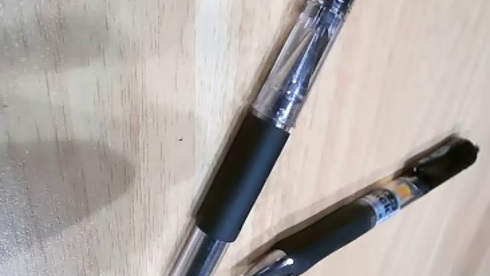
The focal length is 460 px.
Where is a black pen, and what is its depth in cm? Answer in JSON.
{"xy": [299, 252], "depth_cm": 17.4}
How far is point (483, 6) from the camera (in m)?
0.21
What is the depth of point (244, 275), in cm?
17.3
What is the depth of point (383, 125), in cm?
19.6
